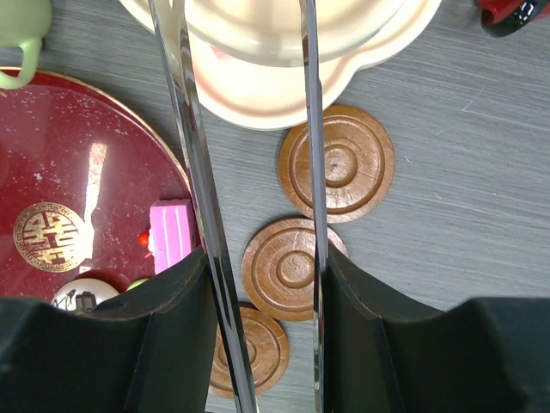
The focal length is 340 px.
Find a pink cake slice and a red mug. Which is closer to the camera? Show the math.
Pink cake slice: pixel (170, 217), depth ≈ 29.4 cm
Red mug: pixel (504, 16), depth ≈ 24.2 cm
Comparison: 24.2 < 29.4
Closer: red mug
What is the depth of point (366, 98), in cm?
31.0
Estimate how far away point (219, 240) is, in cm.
11.5
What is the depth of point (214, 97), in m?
0.287
